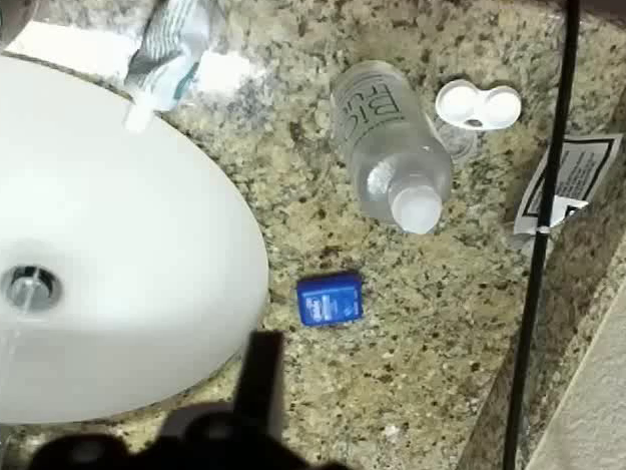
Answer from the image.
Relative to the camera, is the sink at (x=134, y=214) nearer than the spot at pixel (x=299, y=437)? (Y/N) Y
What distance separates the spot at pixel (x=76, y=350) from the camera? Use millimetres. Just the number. 622
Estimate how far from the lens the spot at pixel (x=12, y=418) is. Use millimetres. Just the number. 659
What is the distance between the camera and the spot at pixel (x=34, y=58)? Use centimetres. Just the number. 48.3
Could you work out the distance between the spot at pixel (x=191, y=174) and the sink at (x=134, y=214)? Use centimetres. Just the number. 5.5
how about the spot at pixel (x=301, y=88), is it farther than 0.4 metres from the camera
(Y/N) Y
